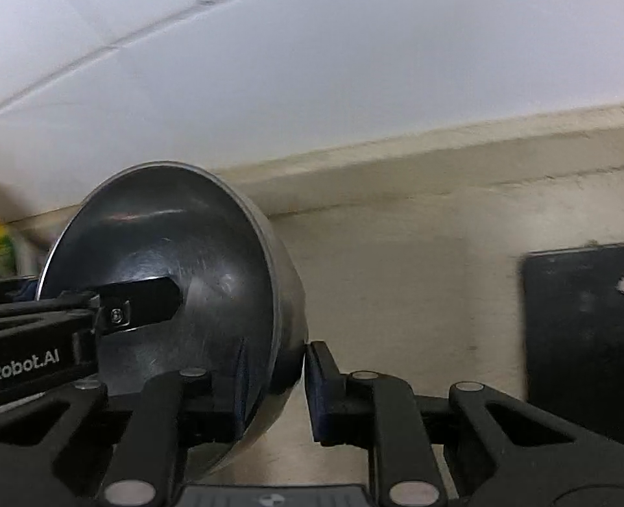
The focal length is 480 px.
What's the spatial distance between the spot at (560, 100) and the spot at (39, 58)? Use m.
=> 0.33 meters.
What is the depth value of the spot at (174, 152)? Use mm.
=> 332 millimeters.
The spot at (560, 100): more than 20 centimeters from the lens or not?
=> Yes.
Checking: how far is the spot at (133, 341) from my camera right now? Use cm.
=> 18 centimeters.
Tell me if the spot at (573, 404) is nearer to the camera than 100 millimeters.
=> No.
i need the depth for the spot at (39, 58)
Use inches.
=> 10 inches.
